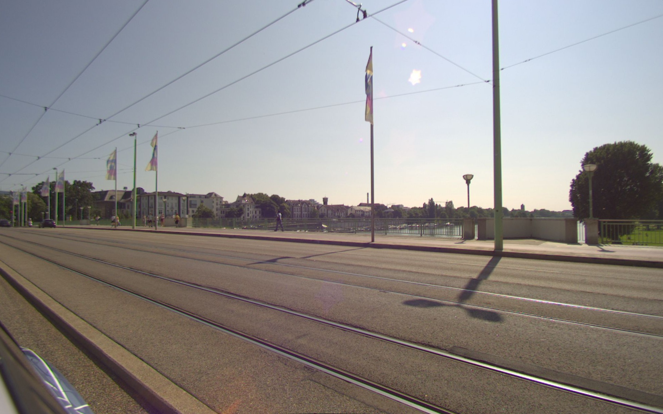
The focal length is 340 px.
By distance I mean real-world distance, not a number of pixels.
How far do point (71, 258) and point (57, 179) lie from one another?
63036mm

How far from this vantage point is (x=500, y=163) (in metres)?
13.7

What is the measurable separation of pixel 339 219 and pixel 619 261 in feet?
53.8

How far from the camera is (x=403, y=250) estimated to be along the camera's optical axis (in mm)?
15246

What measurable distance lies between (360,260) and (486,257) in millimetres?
4873

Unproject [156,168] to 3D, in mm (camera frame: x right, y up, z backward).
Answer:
(-17378, 3669, -35244)

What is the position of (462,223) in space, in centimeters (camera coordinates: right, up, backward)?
(756, -92, -1914)

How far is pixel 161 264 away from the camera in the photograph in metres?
9.50

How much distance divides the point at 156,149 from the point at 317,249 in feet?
89.4

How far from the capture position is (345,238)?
66.5 ft

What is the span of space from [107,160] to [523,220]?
45179mm

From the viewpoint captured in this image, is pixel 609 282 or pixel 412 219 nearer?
pixel 609 282

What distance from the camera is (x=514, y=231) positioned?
18.4m

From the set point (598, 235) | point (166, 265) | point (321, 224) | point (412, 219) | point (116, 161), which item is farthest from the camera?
point (116, 161)

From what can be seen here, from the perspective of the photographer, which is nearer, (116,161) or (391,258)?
(391,258)

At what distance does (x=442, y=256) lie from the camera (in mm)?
12767

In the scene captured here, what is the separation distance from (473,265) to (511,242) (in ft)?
23.2

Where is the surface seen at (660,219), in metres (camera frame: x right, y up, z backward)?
(13.50, -0.55, -13.95)

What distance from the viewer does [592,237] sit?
15.2m

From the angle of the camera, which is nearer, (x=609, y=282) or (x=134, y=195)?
(x=609, y=282)

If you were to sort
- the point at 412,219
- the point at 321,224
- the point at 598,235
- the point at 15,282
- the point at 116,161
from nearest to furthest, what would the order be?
the point at 15,282, the point at 598,235, the point at 412,219, the point at 321,224, the point at 116,161

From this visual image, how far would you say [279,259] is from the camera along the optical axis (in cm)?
1037

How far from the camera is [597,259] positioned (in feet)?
36.5
